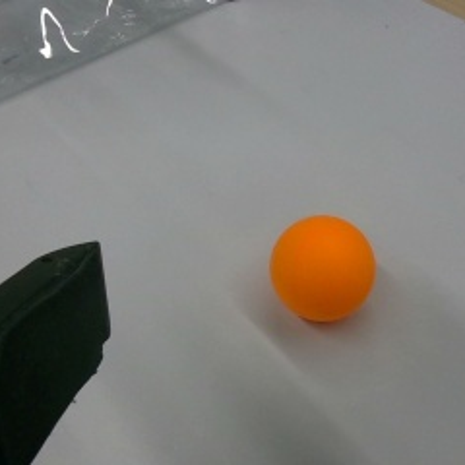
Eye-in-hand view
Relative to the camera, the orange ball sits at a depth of 14.3 centimeters.
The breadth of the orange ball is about 3.8 centimeters.
